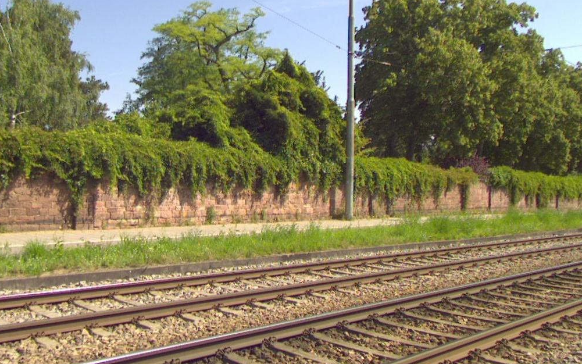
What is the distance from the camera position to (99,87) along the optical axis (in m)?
56.0

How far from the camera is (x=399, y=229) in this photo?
17653 mm

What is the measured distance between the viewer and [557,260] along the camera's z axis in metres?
14.6

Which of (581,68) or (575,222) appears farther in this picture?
(581,68)

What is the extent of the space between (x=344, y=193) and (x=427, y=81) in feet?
55.1

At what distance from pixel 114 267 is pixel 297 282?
122 inches

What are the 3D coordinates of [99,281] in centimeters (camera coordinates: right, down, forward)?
(-295, 148, 855)

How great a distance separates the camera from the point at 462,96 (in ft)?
120

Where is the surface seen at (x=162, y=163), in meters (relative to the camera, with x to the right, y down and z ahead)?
(-3.83, -0.55, 16.86)

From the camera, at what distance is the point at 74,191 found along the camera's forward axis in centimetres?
1456

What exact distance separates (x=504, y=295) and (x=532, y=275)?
6.82 feet

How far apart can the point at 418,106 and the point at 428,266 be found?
29.0 metres

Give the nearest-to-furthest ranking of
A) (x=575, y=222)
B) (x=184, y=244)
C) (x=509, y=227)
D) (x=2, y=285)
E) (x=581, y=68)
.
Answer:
(x=2, y=285) → (x=184, y=244) → (x=509, y=227) → (x=575, y=222) → (x=581, y=68)

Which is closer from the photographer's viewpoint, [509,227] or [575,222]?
[509,227]

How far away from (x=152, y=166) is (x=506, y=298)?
1041cm

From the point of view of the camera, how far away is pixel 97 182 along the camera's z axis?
49.8ft

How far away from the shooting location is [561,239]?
2151 cm

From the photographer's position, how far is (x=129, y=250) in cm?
1000

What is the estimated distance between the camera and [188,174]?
701 inches

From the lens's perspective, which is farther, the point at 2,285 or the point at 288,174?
the point at 288,174

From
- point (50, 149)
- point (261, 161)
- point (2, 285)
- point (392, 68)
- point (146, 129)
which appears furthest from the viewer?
point (392, 68)

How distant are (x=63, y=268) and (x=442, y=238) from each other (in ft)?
38.2

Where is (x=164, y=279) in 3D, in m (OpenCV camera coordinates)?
(-1.95, 1.46, 8.71)
